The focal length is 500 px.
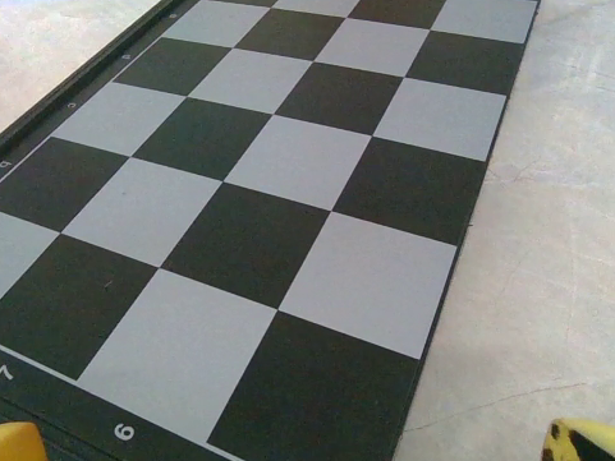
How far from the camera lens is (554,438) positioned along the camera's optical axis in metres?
0.090

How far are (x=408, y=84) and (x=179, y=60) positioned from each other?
10.2 centimetres

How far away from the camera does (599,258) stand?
0.637ft

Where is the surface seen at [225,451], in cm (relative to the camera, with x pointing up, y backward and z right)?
(-5.1, -11.3, -1.9)

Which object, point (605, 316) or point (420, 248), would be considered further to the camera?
point (605, 316)

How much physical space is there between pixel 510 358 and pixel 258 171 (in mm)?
106

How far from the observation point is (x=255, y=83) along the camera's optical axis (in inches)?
8.35

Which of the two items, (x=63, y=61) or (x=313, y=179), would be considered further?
(x=63, y=61)

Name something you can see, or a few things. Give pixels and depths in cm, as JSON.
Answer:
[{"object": "checkerboard", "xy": [265, 206], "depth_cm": 16.4}]

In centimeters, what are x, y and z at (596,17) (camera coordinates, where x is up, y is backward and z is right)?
(12.7, -31.2, 17.2)

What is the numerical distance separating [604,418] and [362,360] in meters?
0.085

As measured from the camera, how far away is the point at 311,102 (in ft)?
0.659

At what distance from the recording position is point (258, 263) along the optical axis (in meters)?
0.149

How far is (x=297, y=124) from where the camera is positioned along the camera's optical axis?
192 millimetres

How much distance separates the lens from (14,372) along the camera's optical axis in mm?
129

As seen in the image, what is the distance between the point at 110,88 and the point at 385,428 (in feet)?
0.592

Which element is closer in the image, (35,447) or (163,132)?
(35,447)

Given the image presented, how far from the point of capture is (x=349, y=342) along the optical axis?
0.131 metres
